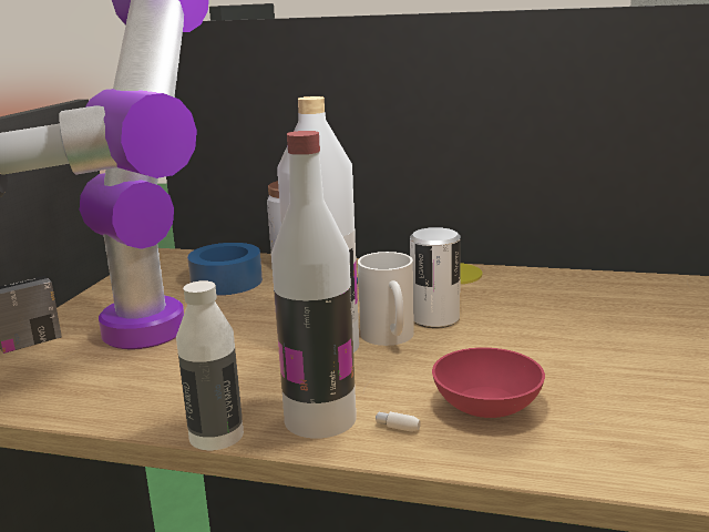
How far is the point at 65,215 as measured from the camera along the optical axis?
128.1 cm

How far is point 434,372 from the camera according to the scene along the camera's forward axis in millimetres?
797

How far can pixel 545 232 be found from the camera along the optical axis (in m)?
1.279

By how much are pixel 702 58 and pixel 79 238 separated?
1.057 metres

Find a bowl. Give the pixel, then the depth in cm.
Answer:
(487, 380), 84.0 cm

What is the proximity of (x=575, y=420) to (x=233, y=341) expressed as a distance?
357 millimetres

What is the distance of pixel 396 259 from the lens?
0.983 metres

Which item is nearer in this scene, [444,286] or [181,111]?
[181,111]

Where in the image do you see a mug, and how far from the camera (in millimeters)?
(386, 297), 933 millimeters

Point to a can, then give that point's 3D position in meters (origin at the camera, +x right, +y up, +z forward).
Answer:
(435, 276), at (0.105, -0.014, 0.969)

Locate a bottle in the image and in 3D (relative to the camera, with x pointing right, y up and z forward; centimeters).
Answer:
(312, 303), at (-3.9, -3.5, 71.0)

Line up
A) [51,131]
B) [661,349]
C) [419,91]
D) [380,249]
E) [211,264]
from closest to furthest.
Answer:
[51,131], [661,349], [211,264], [419,91], [380,249]

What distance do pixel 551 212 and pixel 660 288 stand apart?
0.781 feet

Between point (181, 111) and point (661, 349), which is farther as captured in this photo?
point (661, 349)

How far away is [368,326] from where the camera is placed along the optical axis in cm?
95.7

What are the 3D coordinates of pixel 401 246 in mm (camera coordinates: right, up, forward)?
(85, 35, 1356)

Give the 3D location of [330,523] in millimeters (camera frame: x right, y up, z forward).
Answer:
(-51, -551, 1610)

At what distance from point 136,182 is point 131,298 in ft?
0.505

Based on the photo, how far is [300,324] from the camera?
0.718m

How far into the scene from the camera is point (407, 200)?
4.344 feet

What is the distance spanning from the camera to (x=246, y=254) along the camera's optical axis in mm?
1200
